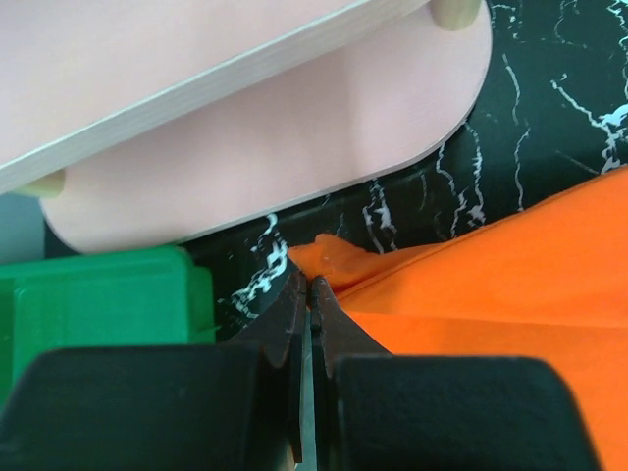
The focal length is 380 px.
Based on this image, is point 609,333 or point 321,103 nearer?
point 609,333

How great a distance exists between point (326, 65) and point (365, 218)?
118 mm

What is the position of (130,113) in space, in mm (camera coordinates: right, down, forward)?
(-60, -41, 123)

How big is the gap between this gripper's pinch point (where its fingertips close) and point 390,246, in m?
0.150

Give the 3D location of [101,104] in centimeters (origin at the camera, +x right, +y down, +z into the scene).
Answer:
(-6.9, -4.4, 12.3)

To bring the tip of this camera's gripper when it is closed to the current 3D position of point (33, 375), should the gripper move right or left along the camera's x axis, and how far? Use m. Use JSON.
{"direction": "left", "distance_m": 0.023}

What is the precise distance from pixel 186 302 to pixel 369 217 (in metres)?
0.146

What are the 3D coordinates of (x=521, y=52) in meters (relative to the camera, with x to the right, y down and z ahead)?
(0.149, -0.135, 0.274)

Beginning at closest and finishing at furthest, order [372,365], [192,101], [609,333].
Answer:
[372,365]
[192,101]
[609,333]

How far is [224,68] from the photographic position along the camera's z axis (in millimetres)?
114

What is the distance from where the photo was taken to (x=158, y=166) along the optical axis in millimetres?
315

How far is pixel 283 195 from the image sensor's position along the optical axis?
28.8 centimetres

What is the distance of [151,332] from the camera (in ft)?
1.089

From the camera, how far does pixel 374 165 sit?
27.3 cm

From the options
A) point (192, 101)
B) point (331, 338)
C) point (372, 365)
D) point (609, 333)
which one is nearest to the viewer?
point (372, 365)

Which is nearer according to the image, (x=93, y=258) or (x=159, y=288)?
(x=93, y=258)

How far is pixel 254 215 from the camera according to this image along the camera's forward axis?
0.975 feet

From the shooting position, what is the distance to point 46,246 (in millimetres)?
372

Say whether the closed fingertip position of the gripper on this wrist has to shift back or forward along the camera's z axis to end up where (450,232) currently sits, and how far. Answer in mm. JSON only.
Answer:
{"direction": "forward", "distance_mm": 127}

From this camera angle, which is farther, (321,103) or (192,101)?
(321,103)

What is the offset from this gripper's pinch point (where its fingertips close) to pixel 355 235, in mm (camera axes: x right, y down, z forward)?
(33, -22, 145)

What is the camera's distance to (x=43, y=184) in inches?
12.61

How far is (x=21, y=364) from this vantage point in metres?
0.364

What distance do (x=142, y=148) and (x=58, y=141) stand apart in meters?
0.206

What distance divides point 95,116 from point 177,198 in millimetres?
190

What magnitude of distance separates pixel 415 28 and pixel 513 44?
0.075 m

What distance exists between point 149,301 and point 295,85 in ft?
0.724
